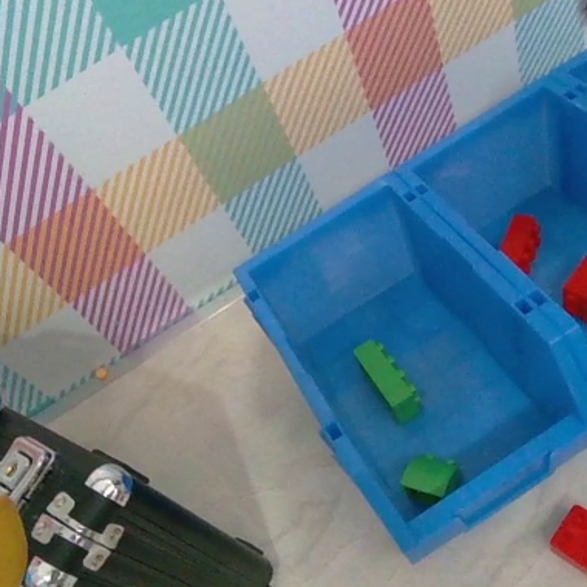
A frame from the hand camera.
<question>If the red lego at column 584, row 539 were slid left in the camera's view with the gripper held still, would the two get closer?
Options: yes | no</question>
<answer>yes</answer>
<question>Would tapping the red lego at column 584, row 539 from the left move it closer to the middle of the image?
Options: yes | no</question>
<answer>no</answer>
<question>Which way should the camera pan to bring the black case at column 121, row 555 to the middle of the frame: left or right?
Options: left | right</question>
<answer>left</answer>
